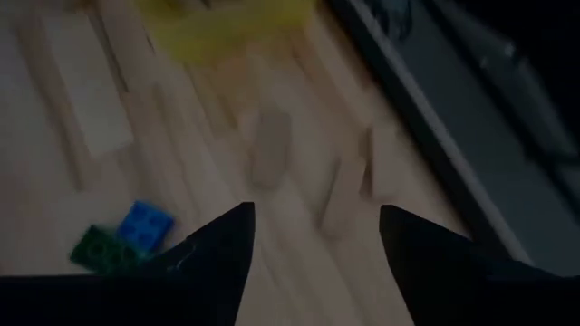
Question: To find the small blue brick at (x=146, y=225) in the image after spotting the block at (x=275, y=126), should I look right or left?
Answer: Left.

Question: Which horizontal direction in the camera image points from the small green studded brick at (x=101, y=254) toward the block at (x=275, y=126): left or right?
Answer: Right.

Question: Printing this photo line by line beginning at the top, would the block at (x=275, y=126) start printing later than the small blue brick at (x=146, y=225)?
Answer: No.

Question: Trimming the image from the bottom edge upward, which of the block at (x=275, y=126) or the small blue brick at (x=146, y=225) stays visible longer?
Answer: The block.

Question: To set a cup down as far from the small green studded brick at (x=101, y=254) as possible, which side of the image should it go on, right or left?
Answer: Right.

